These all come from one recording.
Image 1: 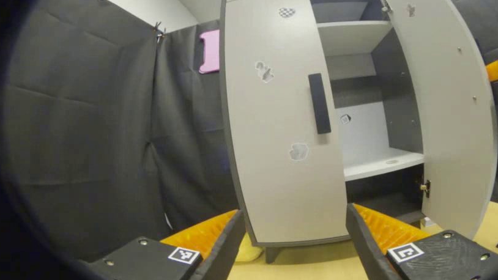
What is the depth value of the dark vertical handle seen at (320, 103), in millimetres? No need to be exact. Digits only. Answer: 417
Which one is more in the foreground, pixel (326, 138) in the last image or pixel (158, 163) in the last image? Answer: pixel (326, 138) in the last image
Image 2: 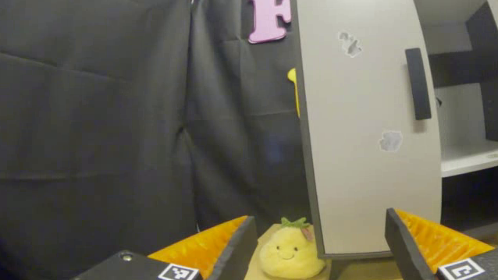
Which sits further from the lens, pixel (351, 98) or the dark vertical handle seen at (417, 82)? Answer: pixel (351, 98)
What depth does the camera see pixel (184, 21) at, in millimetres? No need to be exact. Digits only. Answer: 1334
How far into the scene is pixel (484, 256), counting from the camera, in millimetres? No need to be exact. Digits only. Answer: 62
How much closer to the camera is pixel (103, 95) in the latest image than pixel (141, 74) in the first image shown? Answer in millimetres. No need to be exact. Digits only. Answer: 244
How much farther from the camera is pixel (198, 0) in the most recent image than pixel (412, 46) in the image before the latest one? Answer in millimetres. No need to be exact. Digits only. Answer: 1024
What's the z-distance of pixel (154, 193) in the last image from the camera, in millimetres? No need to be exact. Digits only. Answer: 1133
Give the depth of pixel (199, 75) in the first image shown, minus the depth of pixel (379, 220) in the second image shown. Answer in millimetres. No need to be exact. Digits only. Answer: 744
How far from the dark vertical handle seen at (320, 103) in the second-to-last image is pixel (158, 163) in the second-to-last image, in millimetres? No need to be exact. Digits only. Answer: 1215
